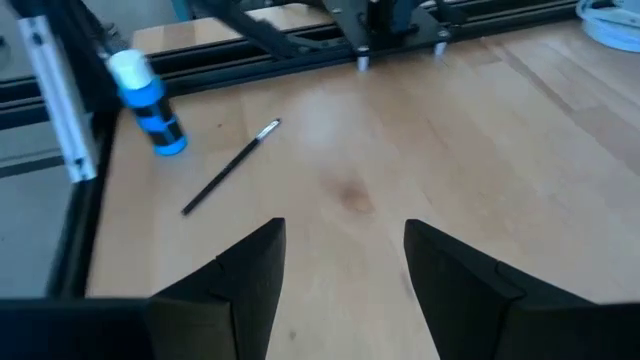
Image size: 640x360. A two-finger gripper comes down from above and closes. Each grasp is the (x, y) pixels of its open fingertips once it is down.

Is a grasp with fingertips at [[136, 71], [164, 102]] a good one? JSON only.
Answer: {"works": true}

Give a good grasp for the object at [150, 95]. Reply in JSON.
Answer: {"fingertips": [[113, 82], [173, 97]]}

